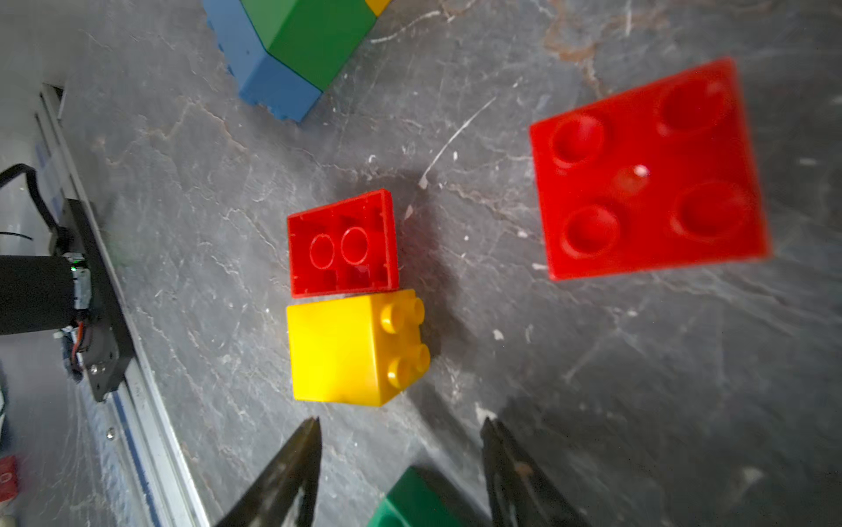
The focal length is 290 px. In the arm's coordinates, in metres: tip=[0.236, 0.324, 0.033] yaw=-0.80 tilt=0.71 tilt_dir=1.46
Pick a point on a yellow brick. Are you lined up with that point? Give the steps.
Yellow brick: pixel (347, 351)
Where the gripper would land, going straight down: (432, 409)
Gap right in the image ≈ -0.016 m
Gap up in the image ≈ 0.024 m
Image right, in the arm's axes = (cos(yaw), sin(yaw)) = (cos(-0.80), sin(-0.80)) = (0.697, -0.717)
Image up, in the arm's axes = (-sin(yaw), cos(yaw)) = (0.717, 0.697)
Move = gap right × image right + gap up × image up = -0.016 × (0.697, -0.717) + 0.024 × (0.717, 0.697) = (0.006, 0.028) m
New position = tip + move = (0.236, 0.324) + (0.006, 0.028) = (0.242, 0.352) m
Distance to move = √(0.006² + 0.028²) = 0.029 m
Lined up (within 0.02 m)? 0.029 ≥ 0.02, so no
